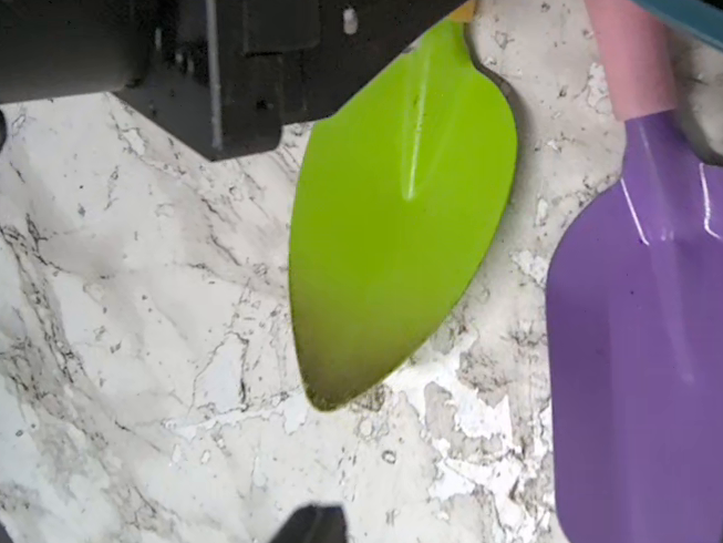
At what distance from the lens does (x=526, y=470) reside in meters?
0.22

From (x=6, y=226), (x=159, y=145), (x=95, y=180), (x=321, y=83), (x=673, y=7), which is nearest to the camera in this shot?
(x=673, y=7)

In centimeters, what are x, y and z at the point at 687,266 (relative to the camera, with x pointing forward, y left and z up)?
(18.4, -8.5, 0.1)

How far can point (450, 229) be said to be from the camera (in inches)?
8.80

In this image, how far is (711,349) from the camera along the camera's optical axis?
7.03 inches

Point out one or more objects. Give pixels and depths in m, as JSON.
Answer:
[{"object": "green shovel", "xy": [402, 217], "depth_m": 0.232}]

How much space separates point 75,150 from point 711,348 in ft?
0.87

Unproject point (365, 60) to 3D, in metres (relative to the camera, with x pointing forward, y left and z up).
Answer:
(0.173, -0.002, 0.046)

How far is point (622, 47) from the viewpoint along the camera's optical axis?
0.18 meters

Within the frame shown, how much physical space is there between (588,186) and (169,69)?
11.5 cm

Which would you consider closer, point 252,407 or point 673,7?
point 673,7

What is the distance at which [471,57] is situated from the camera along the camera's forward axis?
22.2 cm

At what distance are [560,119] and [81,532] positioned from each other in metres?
0.24

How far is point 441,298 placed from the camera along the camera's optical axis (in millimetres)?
223

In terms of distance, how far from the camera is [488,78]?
0.716 feet

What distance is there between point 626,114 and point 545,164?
0.109 ft

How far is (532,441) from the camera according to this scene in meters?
0.22

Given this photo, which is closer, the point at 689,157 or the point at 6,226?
the point at 689,157
